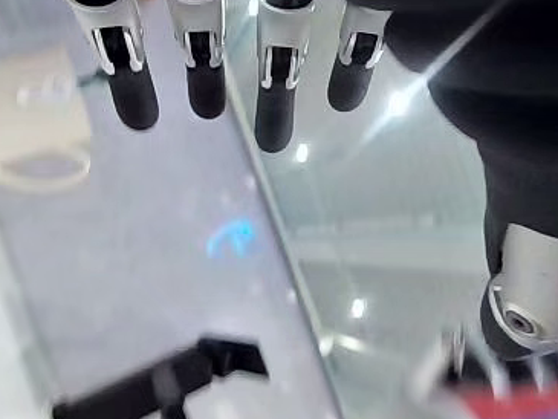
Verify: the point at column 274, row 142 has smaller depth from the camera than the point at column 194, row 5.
No.
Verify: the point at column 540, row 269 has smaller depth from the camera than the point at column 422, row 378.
Yes.
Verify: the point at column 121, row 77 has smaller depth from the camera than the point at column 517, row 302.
No.
